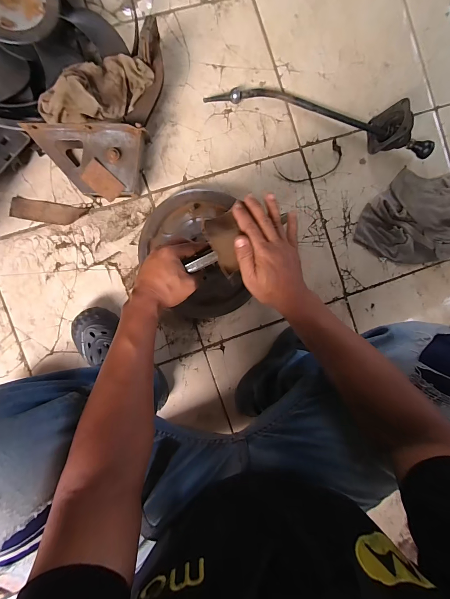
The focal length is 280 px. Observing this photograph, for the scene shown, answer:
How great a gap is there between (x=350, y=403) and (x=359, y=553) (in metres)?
0.162

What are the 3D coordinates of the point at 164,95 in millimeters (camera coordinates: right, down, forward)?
(-146, -494, 688)

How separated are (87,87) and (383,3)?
77.7 cm

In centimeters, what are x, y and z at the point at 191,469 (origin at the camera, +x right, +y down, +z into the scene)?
(-4.5, 22.8, 38.1)

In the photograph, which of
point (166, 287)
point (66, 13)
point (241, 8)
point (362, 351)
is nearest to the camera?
point (362, 351)

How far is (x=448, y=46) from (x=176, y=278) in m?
0.981

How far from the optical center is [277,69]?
71.2cm

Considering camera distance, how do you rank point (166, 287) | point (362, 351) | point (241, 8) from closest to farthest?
point (362, 351)
point (166, 287)
point (241, 8)

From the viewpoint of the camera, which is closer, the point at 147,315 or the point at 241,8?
the point at 147,315

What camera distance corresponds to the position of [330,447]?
383 millimetres

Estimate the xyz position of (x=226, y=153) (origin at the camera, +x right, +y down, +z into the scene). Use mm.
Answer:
(5, -364, 712)

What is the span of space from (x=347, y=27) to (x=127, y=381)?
0.980m

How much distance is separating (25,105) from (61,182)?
15.5 centimetres

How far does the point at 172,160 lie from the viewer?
698 mm

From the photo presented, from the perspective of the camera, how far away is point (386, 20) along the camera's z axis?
2.408ft

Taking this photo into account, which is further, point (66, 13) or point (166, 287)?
point (66, 13)

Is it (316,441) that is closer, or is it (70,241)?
(316,441)

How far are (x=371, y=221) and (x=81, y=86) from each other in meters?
0.719

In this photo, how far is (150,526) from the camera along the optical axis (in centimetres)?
33.4

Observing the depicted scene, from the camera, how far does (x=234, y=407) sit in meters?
0.704

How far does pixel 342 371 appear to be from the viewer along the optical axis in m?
0.361

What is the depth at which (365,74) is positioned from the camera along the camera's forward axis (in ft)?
2.409

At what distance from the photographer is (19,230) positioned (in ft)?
2.164
